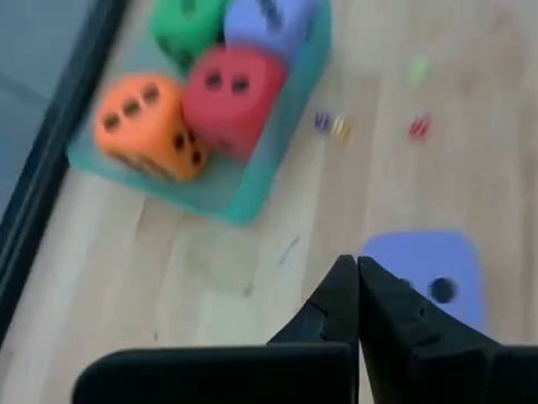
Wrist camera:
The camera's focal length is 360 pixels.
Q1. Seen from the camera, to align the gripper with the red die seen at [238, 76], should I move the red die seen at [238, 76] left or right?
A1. right

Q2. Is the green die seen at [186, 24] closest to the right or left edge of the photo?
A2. left

